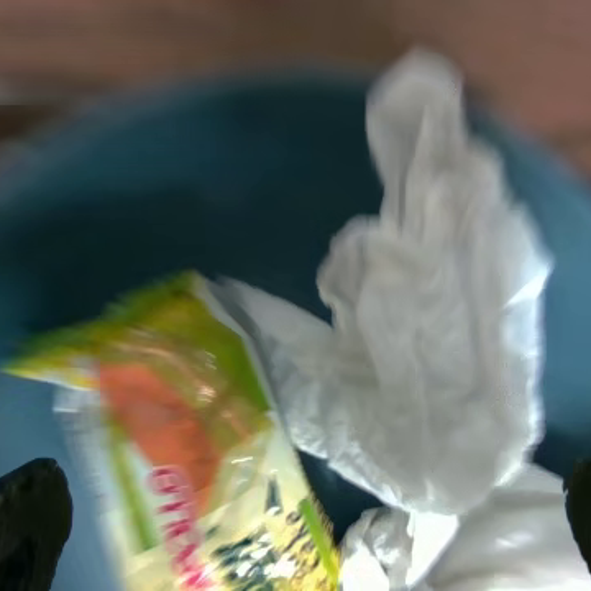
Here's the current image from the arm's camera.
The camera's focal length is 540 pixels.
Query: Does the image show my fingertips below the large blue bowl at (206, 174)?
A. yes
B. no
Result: A
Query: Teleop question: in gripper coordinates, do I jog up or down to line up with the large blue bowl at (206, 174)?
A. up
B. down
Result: A
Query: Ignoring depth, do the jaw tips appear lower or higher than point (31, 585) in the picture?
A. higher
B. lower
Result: A
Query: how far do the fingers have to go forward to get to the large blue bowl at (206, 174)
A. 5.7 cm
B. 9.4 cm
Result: B
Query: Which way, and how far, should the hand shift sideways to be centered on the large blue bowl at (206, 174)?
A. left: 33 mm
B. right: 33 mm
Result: A
